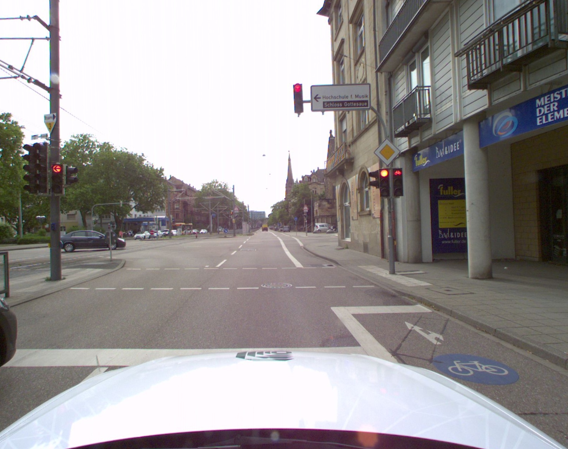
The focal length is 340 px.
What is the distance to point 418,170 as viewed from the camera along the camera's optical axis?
12.5 metres

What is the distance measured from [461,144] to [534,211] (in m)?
4.61

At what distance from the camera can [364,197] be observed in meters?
17.0

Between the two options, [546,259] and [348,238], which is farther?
[348,238]

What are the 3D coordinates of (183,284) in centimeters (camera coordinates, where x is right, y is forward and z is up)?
(-261, 854, -152)

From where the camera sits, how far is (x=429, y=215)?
12.6 m

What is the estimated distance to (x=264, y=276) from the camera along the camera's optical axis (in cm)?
1001

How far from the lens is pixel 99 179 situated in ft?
224

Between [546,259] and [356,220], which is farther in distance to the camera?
[356,220]

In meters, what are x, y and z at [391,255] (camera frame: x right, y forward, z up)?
(3.93, 13.14, -1.17)

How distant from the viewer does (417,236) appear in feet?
40.7

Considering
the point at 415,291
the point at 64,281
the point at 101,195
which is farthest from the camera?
the point at 101,195

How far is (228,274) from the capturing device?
10519 millimetres

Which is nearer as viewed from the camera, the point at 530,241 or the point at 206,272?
the point at 206,272

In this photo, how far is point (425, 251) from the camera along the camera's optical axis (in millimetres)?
12617

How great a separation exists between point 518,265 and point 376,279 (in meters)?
4.82

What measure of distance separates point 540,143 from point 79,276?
15027 millimetres

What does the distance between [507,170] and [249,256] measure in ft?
37.6

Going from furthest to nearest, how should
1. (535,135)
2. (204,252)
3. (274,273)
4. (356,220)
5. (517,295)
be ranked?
1. (204,252)
2. (356,220)
3. (535,135)
4. (274,273)
5. (517,295)

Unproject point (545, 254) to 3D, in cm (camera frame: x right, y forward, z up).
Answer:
(843, 1178, -96)

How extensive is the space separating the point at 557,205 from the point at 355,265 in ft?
23.0

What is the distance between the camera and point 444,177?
12.7 m

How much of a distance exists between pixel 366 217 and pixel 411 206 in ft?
11.7
